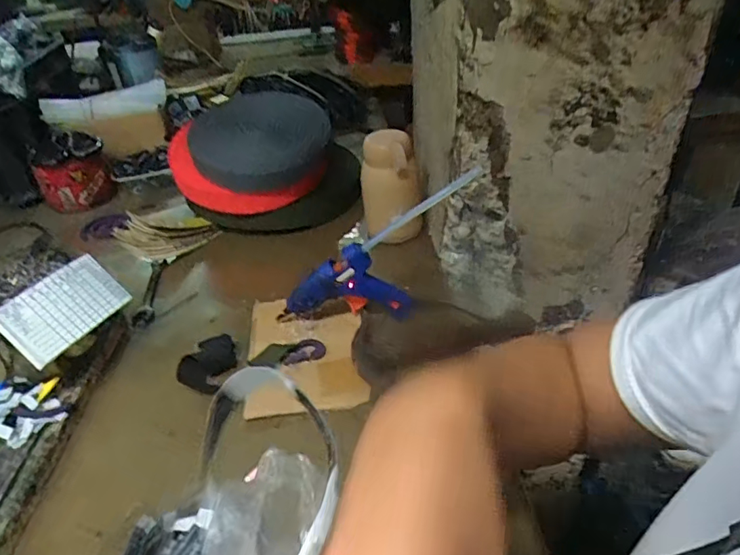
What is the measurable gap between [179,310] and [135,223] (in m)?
0.15

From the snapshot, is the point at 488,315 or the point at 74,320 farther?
the point at 488,315

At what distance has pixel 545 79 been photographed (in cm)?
45.3

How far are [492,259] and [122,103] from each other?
0.75 m

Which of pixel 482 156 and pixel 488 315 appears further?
pixel 488 315

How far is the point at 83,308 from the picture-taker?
503 millimetres

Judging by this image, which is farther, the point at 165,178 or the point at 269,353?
the point at 165,178

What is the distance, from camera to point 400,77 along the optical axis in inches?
46.28

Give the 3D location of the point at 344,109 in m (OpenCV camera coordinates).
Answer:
(-0.054, -0.359, 1.144)

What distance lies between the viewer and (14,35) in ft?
3.34

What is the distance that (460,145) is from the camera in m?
0.50

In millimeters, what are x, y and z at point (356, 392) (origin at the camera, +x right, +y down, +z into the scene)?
(-12, 107, 495)

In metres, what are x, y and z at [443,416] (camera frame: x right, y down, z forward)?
(0.027, 0.052, 0.198)

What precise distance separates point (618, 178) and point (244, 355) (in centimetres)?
41.6

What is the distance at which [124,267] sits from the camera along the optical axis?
818mm

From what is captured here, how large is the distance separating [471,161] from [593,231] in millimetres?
157

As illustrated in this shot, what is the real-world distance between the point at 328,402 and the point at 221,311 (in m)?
0.21

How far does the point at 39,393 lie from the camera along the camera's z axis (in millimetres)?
495

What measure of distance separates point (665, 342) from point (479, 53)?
28.8 cm

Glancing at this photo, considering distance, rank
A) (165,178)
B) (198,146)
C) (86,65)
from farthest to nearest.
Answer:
1. (86,65)
2. (165,178)
3. (198,146)

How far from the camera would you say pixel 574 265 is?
1.884ft

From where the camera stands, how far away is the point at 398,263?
2.234 ft

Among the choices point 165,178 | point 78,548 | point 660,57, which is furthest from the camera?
point 165,178
